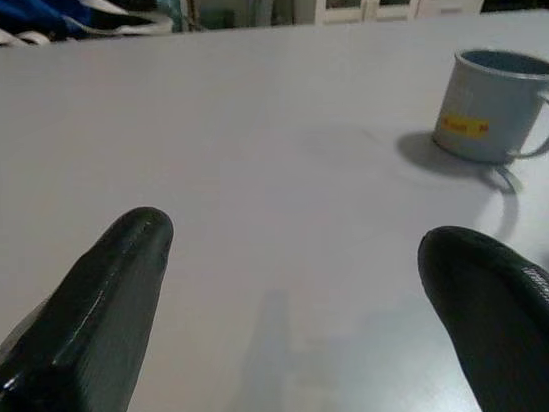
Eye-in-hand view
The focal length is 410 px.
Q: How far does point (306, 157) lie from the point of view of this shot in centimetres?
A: 35.5
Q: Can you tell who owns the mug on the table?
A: I can't tell from the photo.
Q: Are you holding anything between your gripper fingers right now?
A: No, there is nothing between my gripper fingers.
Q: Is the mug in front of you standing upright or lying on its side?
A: The mug is standing upright.
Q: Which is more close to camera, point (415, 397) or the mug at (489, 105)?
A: point (415, 397)
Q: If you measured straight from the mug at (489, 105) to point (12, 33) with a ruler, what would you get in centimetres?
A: 73.0
